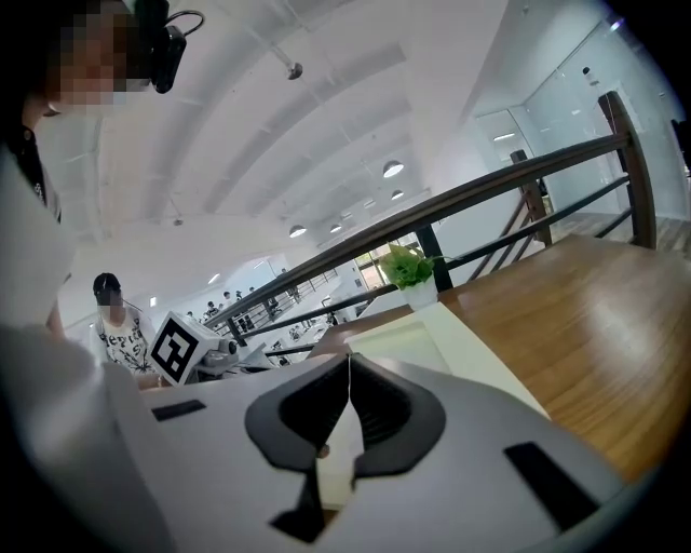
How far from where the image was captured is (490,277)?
0.406 metres

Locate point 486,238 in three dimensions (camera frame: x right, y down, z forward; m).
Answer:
(1.710, -0.465, 1.647)

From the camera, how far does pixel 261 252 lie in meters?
4.887

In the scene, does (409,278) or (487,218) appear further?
(487,218)

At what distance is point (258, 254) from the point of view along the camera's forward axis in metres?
4.782

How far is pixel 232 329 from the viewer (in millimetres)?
1033

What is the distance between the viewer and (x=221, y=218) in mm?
3792

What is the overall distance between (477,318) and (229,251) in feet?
17.341

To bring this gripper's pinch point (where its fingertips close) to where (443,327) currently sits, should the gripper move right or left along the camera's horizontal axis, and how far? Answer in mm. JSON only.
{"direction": "right", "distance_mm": 169}

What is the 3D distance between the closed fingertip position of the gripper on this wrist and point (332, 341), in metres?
0.462

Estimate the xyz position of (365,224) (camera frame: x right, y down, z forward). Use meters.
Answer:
(0.647, -1.943, 5.980)

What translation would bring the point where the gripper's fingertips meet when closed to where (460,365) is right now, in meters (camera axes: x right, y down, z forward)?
(0.145, 0.058, 0.057)

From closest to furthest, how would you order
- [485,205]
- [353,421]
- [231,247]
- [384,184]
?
[353,421] → [485,205] → [231,247] → [384,184]

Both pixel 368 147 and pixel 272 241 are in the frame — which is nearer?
pixel 368 147

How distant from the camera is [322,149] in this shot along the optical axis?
128.70 inches

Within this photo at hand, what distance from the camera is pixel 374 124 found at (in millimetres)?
2964

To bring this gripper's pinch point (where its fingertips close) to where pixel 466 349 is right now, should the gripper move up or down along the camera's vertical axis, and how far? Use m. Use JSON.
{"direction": "down", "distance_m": 0.046}

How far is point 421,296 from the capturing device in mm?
401

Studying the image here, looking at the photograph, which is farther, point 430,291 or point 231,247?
point 231,247

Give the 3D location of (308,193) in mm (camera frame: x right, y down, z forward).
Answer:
(-1239, -2534, 4681)

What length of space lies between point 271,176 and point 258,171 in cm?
39.1

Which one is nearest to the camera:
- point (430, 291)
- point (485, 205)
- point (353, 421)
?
point (353, 421)

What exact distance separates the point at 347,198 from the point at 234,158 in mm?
3518

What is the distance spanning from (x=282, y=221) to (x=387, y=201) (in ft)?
12.209

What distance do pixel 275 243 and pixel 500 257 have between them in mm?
5714

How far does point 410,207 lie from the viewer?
0.492 meters

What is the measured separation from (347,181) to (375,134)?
5.689ft
